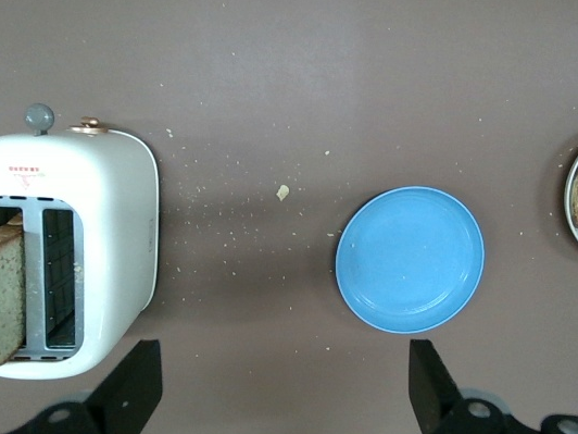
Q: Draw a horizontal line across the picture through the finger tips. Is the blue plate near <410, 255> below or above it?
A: Above
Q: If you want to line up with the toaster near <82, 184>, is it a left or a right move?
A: Left
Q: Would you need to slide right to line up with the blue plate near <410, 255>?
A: Yep
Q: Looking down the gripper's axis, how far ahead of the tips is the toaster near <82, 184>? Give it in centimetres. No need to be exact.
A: 20 centimetres
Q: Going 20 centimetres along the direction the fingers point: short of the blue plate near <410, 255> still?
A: Yep
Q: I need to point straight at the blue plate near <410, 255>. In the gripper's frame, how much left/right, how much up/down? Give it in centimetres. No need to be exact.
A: 14 centimetres to the right; 6 centimetres down
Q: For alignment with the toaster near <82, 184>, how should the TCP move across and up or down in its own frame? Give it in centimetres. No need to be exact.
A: 19 centimetres to the left; 5 centimetres up
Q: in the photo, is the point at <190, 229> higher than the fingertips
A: Yep
